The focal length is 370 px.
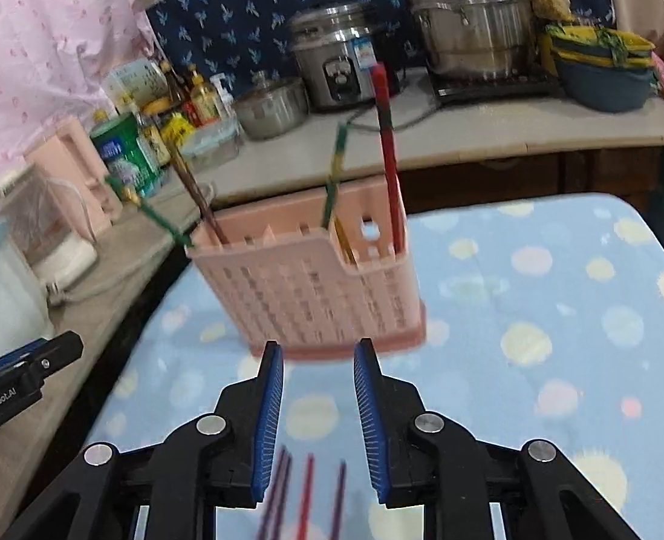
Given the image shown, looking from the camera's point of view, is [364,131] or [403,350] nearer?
[403,350]

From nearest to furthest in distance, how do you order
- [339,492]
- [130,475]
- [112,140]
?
[130,475]
[339,492]
[112,140]

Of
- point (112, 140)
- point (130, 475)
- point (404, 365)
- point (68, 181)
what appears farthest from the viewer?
point (112, 140)

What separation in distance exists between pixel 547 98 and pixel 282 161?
1.884ft

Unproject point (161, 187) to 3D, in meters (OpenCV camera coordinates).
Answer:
(-0.414, -0.200, 0.832)

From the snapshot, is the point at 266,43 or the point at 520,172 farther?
the point at 266,43

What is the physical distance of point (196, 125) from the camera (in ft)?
3.25

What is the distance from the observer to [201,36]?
999 mm

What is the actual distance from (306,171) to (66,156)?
0.48 meters

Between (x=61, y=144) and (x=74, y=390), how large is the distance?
48.8 cm

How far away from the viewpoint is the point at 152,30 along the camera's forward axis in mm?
979

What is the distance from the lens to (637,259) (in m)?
0.31

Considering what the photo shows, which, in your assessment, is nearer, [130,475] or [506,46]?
[130,475]

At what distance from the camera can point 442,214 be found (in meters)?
0.49

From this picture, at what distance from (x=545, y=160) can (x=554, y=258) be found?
0.38 m

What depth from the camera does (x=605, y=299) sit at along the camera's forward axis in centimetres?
29.7

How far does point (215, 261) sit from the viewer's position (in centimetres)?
30.4

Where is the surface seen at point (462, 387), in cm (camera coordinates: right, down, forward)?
(11.0, 9.9, 29.1)

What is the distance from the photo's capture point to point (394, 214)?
0.30 m

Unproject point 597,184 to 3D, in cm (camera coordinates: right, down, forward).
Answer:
(56.0, -17.4, 62.8)

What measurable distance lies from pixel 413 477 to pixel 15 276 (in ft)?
1.68

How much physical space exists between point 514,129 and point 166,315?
0.63m

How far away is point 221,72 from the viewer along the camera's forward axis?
1107 millimetres
